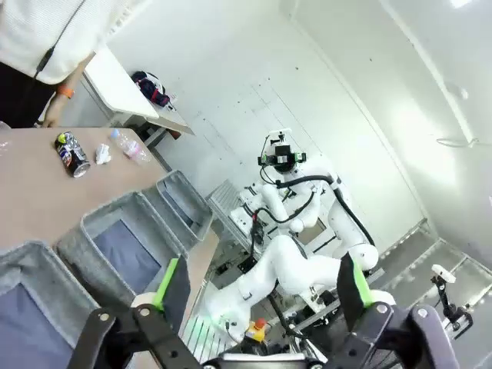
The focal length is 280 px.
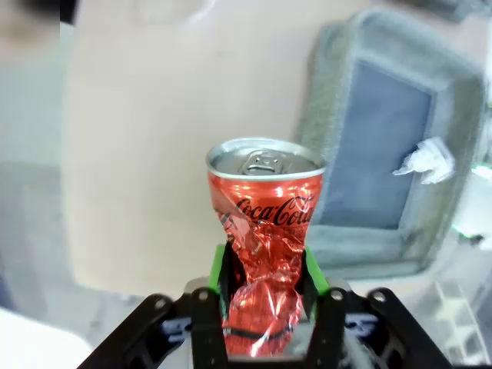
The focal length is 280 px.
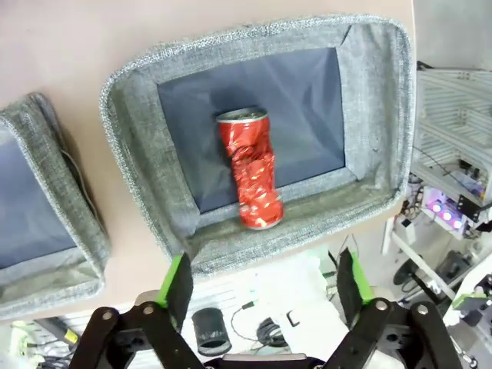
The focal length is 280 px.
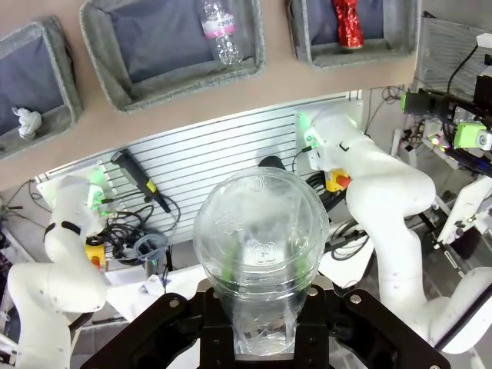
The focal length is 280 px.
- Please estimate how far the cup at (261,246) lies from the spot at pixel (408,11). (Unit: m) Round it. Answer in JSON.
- {"result_m": 0.7}
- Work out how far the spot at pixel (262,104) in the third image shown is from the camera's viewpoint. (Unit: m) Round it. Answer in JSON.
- {"result_m": 0.3}
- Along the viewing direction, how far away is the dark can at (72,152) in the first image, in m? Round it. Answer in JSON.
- {"result_m": 0.6}
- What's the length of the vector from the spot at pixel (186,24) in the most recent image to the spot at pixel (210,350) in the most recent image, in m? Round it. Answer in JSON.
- {"result_m": 0.5}
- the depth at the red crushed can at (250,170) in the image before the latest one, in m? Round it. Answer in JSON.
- {"result_m": 0.3}
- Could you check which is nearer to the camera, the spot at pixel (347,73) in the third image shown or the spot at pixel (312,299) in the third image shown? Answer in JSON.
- {"result": "spot at pixel (347,73) in the third image shown"}
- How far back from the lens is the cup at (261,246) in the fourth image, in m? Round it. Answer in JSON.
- {"result_m": 0.1}
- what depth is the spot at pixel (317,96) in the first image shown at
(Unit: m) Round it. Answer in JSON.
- {"result_m": 3.4}
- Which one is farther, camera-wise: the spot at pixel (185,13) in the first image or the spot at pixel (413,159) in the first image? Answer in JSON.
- {"result": "spot at pixel (413,159) in the first image"}
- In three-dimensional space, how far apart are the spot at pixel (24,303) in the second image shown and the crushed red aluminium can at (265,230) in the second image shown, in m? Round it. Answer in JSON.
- {"result_m": 1.9}
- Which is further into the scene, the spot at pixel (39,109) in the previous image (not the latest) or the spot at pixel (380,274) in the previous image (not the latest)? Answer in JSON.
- {"result": "spot at pixel (380,274) in the previous image (not the latest)"}
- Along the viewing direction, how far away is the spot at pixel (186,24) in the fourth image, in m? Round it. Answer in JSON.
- {"result_m": 0.4}
